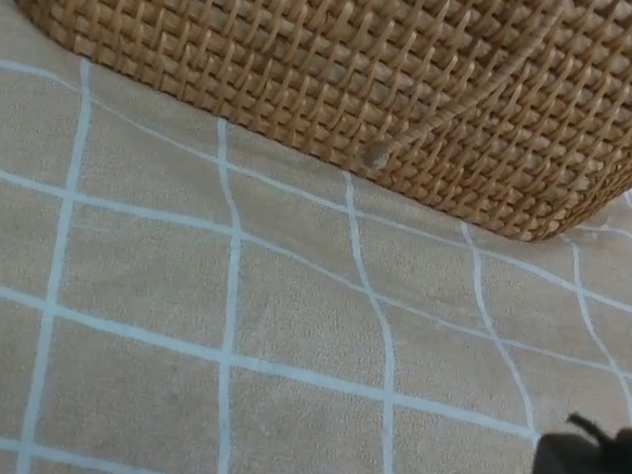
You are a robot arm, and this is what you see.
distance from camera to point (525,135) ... 13 in
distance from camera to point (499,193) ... 14 in
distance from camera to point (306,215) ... 13 in
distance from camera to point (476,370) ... 13 in
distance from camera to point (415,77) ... 12 in
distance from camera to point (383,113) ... 12 in
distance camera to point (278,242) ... 13 in
